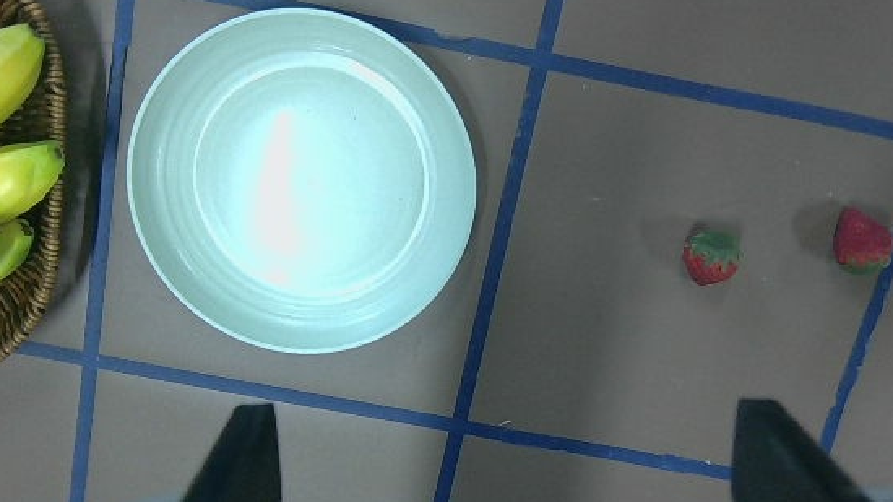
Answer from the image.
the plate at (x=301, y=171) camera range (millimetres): 444
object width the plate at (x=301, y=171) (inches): 7.7
